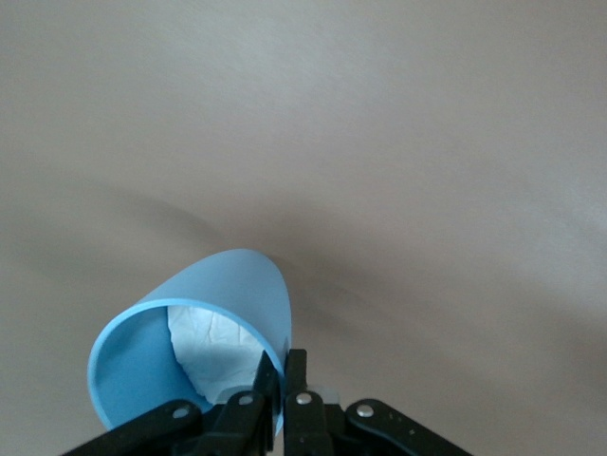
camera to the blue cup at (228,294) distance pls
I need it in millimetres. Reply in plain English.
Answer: The distance between the lens and the blue cup at (228,294) is 144 millimetres.
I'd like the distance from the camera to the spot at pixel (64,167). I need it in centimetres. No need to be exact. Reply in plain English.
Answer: The depth of the spot at pixel (64,167) is 27 centimetres.
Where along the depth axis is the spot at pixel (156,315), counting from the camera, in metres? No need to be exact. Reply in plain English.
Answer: Along the camera's viewing axis, the spot at pixel (156,315) is 0.19 metres out.
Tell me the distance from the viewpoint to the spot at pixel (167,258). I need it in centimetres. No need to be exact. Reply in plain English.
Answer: In this image, the depth of the spot at pixel (167,258) is roughly 29 centimetres.
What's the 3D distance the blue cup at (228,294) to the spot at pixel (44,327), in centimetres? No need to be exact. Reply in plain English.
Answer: The 3D distance between the blue cup at (228,294) and the spot at pixel (44,327) comes to 25 centimetres.
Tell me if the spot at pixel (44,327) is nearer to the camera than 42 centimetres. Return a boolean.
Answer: True
